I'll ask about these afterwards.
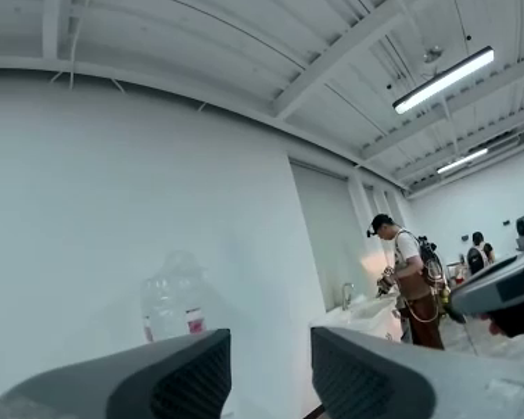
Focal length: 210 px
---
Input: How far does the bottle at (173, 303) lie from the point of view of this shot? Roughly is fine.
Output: 2 ft
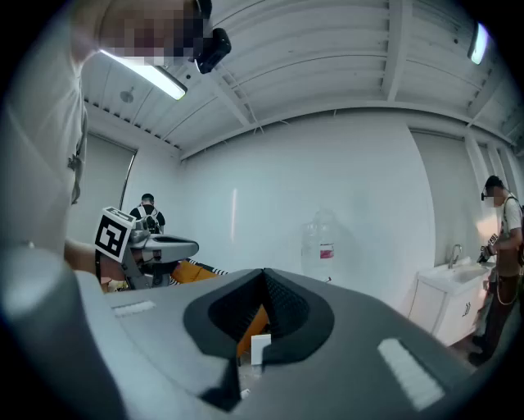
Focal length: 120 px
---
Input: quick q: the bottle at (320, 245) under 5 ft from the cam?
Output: yes
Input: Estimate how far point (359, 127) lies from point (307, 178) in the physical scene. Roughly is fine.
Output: 3 ft
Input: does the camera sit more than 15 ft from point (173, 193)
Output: no
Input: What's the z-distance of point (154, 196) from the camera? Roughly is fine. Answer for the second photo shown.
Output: 6 ft
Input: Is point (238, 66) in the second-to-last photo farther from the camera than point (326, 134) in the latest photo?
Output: yes
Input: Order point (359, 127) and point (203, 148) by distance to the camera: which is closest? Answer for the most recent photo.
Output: point (359, 127)
